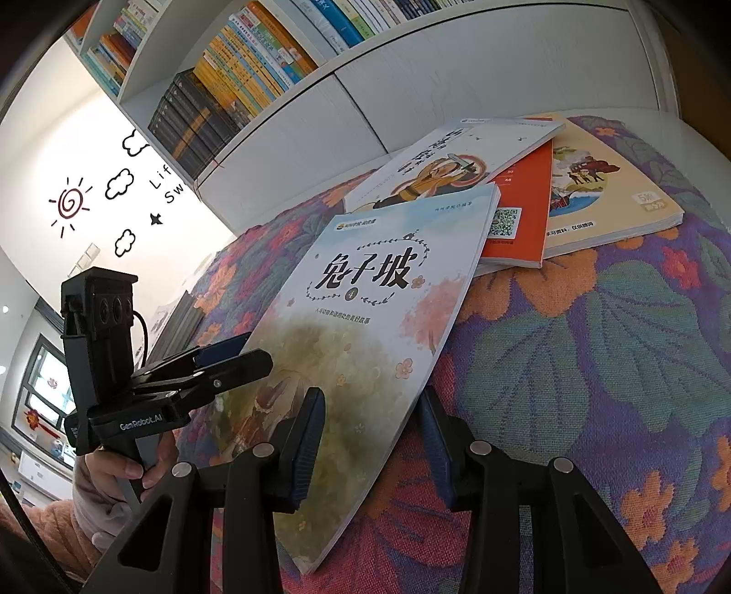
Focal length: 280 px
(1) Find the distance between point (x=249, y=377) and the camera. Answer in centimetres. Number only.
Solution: 16.5
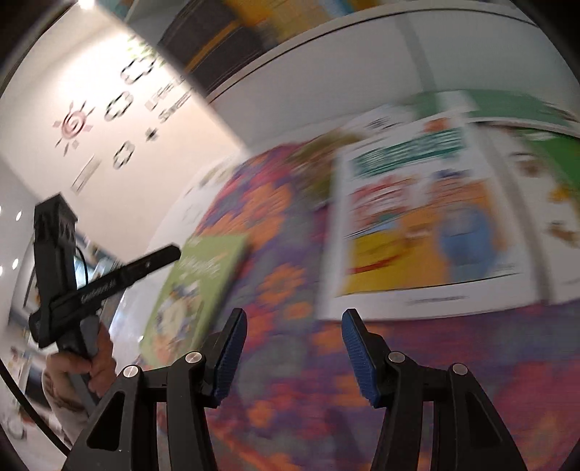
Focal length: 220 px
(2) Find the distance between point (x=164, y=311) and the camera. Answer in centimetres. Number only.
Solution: 28.7
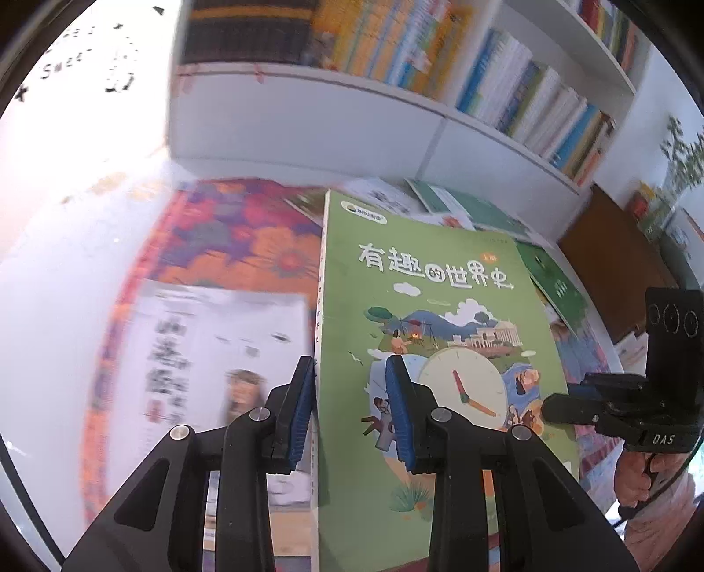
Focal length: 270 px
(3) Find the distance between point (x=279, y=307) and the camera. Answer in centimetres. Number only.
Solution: 24.3
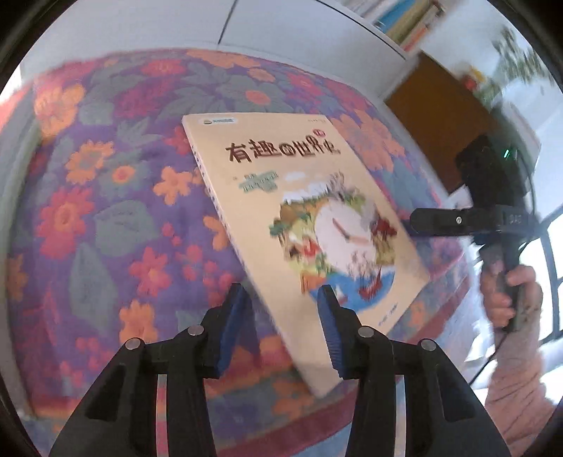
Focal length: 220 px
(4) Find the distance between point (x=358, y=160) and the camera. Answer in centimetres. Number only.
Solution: 23.7
